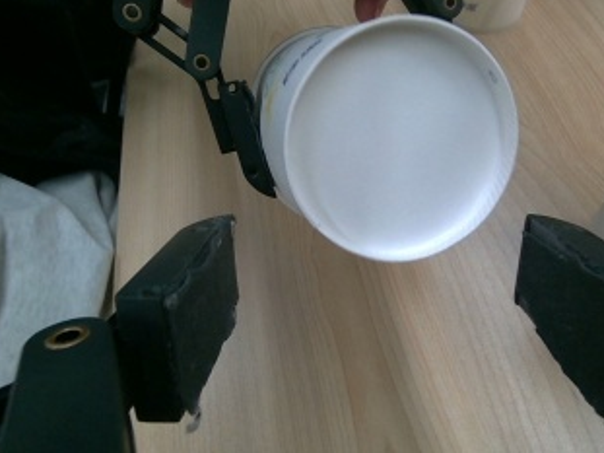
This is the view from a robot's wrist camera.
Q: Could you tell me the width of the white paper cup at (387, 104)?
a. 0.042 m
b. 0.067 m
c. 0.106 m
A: b
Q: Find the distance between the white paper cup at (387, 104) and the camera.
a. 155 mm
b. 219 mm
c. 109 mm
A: c
